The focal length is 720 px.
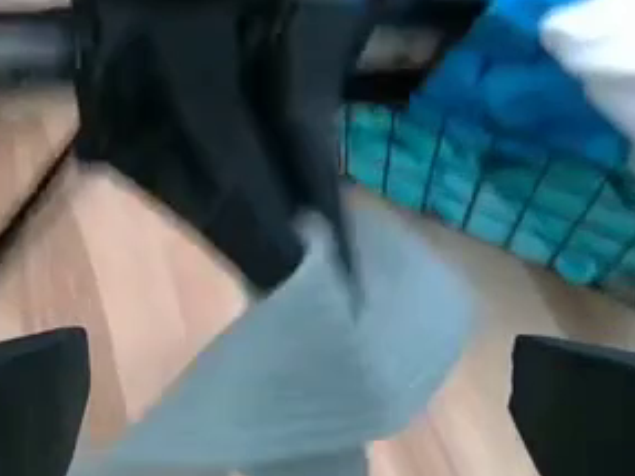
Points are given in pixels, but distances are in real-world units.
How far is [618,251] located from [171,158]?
329mm

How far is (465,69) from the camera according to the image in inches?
15.62

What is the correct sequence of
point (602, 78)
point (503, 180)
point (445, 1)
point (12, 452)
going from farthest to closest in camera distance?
point (503, 180)
point (602, 78)
point (445, 1)
point (12, 452)

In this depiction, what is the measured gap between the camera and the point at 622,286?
46.7 cm

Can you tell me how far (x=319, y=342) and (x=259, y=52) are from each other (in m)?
0.077

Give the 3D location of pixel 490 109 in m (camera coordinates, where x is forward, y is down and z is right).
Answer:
(0.400, -0.069, 0.092)

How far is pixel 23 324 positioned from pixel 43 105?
19.3 cm

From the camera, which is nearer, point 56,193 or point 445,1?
point 445,1

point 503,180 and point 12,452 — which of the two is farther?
point 503,180

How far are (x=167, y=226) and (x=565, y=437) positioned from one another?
40.6 centimetres

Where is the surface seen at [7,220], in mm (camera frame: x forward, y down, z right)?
(456, -12, -205)

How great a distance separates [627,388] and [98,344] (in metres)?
0.379

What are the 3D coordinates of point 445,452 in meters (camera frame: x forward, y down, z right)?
(0.404, 0.118, 0.069)

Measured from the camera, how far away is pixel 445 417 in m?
0.417

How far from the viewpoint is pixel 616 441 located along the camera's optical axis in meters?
0.082

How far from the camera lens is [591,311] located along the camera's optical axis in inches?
18.48

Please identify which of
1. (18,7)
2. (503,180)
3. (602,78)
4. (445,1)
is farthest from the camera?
(503,180)

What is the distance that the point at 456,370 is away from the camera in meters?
0.435

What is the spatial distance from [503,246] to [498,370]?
0.293 feet

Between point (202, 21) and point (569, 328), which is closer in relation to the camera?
point (202, 21)

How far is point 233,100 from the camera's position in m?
0.177

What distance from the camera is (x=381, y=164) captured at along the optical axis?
48.5 centimetres

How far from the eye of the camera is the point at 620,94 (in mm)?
353
